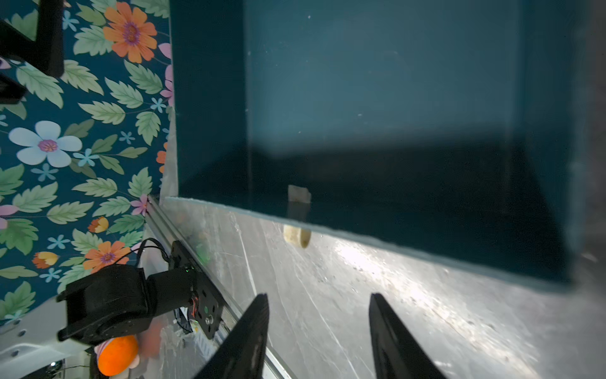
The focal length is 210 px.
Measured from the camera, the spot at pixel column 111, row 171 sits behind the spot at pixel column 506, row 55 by 0.413 metres.
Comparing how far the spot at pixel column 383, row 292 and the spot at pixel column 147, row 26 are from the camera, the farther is the spot at pixel column 147, row 26.
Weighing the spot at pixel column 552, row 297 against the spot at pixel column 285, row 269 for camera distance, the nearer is the spot at pixel column 552, row 297.
